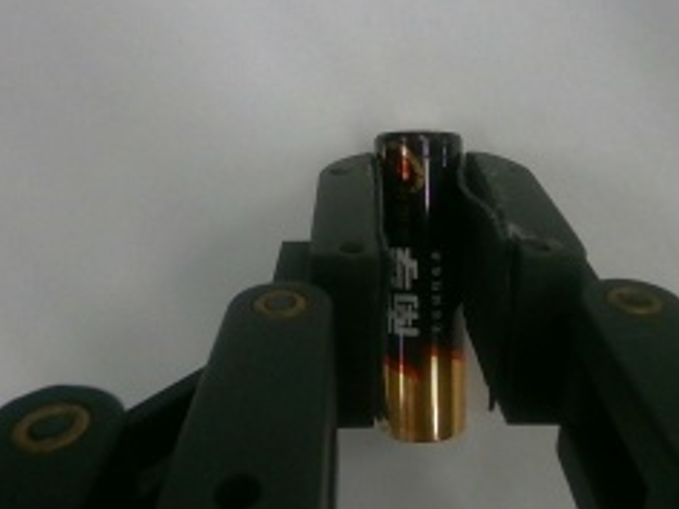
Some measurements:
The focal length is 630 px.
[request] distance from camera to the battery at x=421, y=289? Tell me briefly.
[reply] 91 mm from the camera.
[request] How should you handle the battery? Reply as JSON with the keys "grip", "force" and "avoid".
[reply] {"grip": "hold it by its sides, between both fingers", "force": "firm enough not to slip, but gentle", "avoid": "crushing or puncturing the casing, or bridging both ends with metal"}
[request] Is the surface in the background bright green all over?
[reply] No, it's a plain pale grey or white.
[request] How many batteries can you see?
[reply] Just one.
